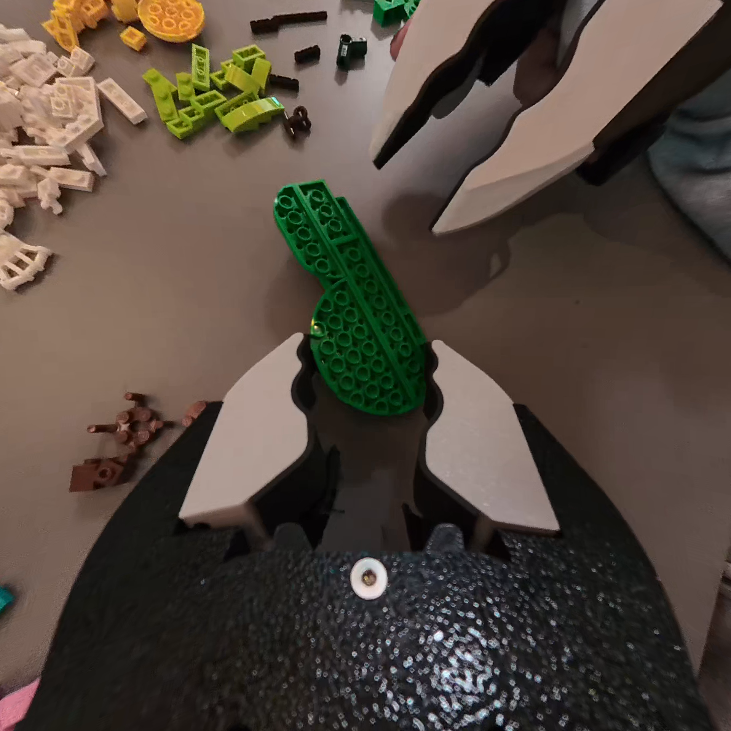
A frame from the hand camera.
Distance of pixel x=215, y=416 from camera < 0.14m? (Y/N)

Y

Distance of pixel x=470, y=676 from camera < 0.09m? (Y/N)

Y

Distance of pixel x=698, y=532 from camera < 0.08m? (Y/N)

N

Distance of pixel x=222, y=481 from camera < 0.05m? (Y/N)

N

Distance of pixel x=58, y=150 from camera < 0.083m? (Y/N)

N

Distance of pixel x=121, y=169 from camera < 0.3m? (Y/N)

Y

